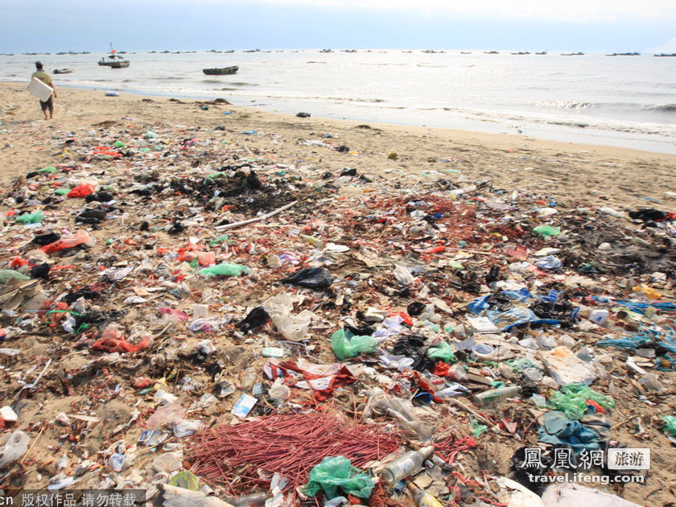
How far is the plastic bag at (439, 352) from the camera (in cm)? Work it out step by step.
Endpoints: (426, 352), (455, 352)
Actual size: about 22.5 cm
Size in pixels = 455 - 426 = 29 px
Focal length: about 360 px
Depth = focal length * actual size / size in pixels = 360 * 22.5 / 29 = 279.3 cm
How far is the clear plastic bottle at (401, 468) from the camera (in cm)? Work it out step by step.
Endpoints: (379, 478), (434, 448)
Actual size: about 34.3 cm
Size in pixels = sqrt((434 - 379)^2 + (478 - 448)^2) = 63 px
Depth = focal length * actual size / size in pixels = 360 * 34.3 / 63 = 196.0 cm
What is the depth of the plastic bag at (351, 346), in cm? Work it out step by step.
Endpoints: (330, 344), (376, 344)
Actual size: about 37.2 cm
Size in pixels = 376 - 330 = 46 px
Depth = focal length * actual size / size in pixels = 360 * 37.2 / 46 = 291.1 cm
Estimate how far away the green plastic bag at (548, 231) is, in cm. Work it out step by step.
Endpoints: (533, 232), (560, 230)
Actual size: about 37.2 cm
Size in pixels = sqrt((560 - 533)^2 + (232 - 230)^2) = 27 px
Depth = focal length * actual size / size in pixels = 360 * 37.2 / 27 = 496.0 cm
